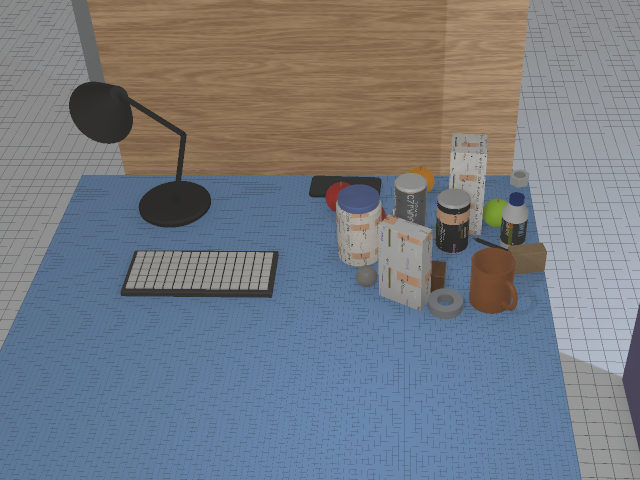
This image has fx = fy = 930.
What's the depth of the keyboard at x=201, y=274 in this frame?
6.1 ft.

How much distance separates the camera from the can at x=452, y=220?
6.0 ft.

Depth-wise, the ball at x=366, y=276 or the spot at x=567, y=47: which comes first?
The ball at x=366, y=276.

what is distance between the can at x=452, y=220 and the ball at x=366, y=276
0.7 ft.

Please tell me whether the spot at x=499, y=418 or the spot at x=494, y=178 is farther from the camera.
The spot at x=494, y=178.

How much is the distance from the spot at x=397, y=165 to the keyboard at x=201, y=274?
2.7 ft.

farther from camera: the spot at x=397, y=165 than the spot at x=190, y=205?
Yes.

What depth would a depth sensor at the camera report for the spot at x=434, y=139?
7.9 ft.

